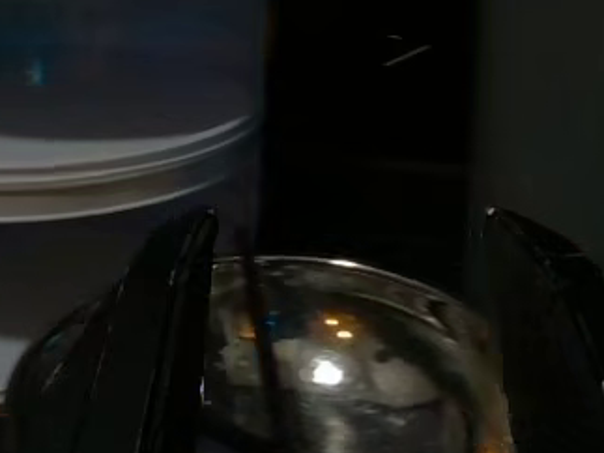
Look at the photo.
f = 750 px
1. Give me the range from the camera to the surface at (120, 365).
[A] 26 mm
[B] 44 mm
[C] 76 mm
C
2. Is the surface at (232, 113) less than 710 mm away from where the picture was taken?
[A] Yes
[B] No
A
3. For the log: distance between the surface at (232, 113) and the surface at (96, 347)?
[A] 55 mm
[B] 94 mm
[C] 279 mm
[D] 162 mm
C
4. Depth of the surface at (57, 442) from the viewer?
[A] 69 mm
[B] 147 mm
A
5. Which one is more distant from the lens: the surface at (517, 113) or the surface at (116, 334)?
[A] the surface at (517, 113)
[B] the surface at (116, 334)
A
6. Work out how far the surface at (150, 330) is from the camera's viewpoint.
[A] 158 mm
[B] 79 mm
B
